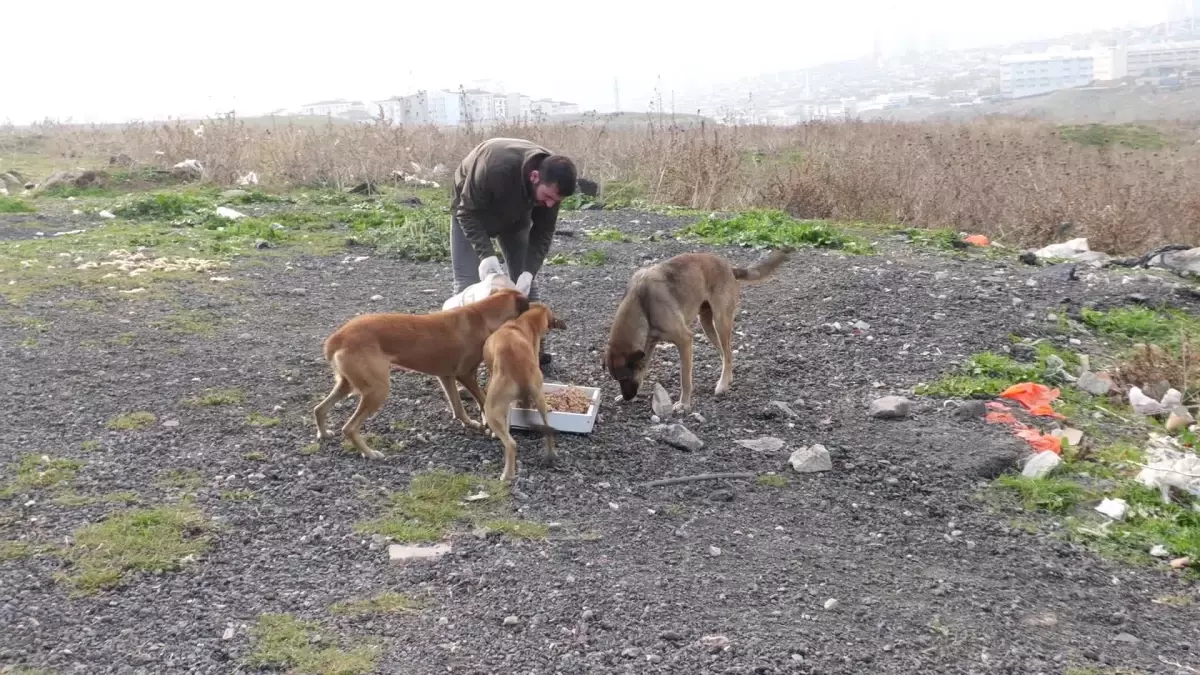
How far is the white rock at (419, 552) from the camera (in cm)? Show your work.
Edge pixels: (387, 553), (451, 551)
True size ~ 32.7 cm
Apparent size = sqrt((451 - 387)**2 + (553 - 551)**2) = 64 px
Focal length ~ 970 px
Distance from the camera = focal length * true size / apparent size = 970 * 32.7 / 64 = 495.6 cm
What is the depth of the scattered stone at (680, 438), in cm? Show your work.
Edge pixels: (652, 426), (703, 446)
True size ~ 37.2 cm
Apparent size = sqrt((703 - 652)**2 + (446 - 426)**2) = 55 px
Distance from the camera = focal length * true size / apparent size = 970 * 37.2 / 55 = 656.1 cm
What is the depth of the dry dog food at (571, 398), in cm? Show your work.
Edge pixels: (544, 395), (592, 399)
True size ~ 34.5 cm
Apparent size = sqrt((592 - 544)**2 + (399 - 395)**2) = 48 px
Distance from the camera = focal length * true size / apparent size = 970 * 34.5 / 48 = 697.2 cm
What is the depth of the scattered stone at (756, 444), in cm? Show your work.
Edge pixels: (734, 442), (784, 442)
True size ~ 33.7 cm
Apparent size = 784 - 734 = 50 px
Distance from the camera = focal length * true size / apparent size = 970 * 33.7 / 50 = 653.8 cm
